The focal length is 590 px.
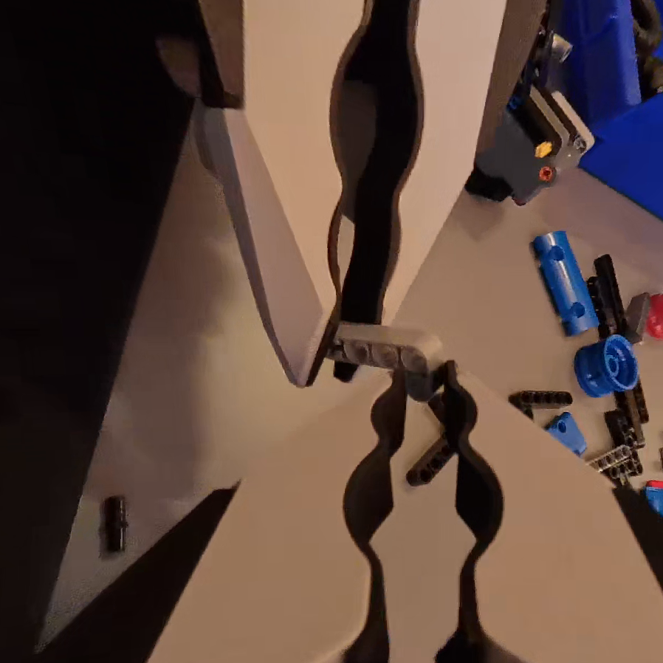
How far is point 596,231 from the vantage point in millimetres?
353

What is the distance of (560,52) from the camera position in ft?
0.94

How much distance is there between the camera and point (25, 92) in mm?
191

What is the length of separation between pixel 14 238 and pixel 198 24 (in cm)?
8.6

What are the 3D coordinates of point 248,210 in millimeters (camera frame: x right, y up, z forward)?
(-15, 23, 132)

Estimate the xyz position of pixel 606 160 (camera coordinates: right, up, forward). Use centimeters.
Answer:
(16.8, 9.8, 35.3)

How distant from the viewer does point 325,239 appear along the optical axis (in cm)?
13.6

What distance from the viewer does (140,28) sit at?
0.22 metres

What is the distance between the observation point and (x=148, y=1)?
8.76 inches

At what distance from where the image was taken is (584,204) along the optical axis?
1.163ft

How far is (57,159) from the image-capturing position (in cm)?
18.8

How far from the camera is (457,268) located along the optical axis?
28.2 cm

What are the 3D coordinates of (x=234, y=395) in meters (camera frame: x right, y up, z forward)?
(-0.030, -0.024, 0.208)
